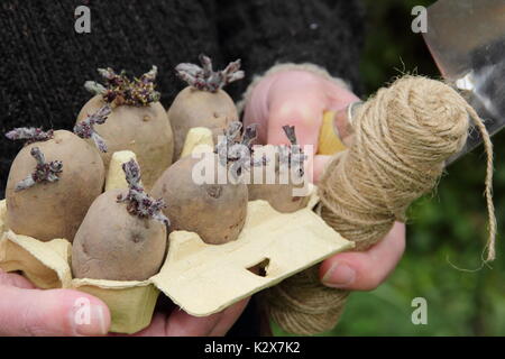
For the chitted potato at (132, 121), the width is 4.6 cm.
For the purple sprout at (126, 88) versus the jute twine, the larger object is the jute twine.
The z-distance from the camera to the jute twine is 67.2 cm.
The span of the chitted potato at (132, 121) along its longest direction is 6.8 cm.
